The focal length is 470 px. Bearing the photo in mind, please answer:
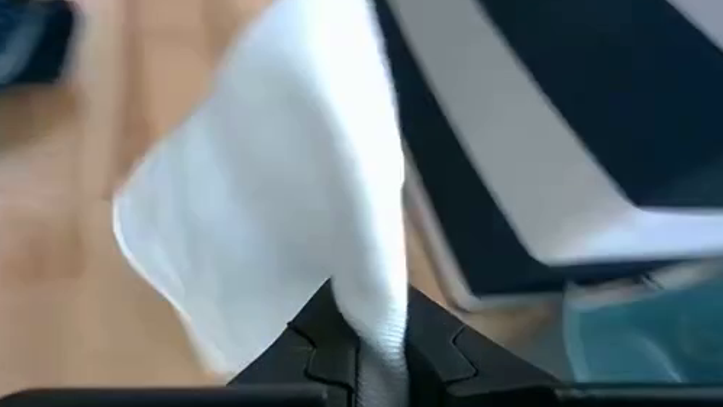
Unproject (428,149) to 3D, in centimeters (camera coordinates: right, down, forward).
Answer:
(4.8, -3.9, 35.0)

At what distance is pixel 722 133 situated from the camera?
0.611 ft

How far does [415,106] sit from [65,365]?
0.275m

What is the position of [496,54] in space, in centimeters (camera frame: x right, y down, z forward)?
(7.5, -8.3, 27.1)

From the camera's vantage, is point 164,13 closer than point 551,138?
No

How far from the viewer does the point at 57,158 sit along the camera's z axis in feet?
0.896

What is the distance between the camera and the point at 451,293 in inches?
13.64

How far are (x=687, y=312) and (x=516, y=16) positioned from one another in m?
0.284

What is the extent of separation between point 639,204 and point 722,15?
7.9cm

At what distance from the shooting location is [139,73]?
1.108 ft

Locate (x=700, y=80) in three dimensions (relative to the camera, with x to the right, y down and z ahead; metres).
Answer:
(0.127, -0.046, 0.187)

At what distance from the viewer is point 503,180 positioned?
0.928 feet

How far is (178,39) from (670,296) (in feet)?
1.405

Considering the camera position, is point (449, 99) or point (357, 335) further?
point (449, 99)

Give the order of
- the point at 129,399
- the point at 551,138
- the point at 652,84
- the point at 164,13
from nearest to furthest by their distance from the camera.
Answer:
the point at 129,399
the point at 652,84
the point at 551,138
the point at 164,13

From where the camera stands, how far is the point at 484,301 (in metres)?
0.338

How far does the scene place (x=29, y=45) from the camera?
0.265m

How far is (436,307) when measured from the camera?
83mm

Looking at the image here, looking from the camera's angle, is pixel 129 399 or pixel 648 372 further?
pixel 648 372

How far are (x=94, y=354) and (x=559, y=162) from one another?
0.835 feet

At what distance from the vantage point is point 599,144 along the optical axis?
227 mm

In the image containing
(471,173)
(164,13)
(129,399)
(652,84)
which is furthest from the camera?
(164,13)

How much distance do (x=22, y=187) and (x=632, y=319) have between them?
1.439 feet
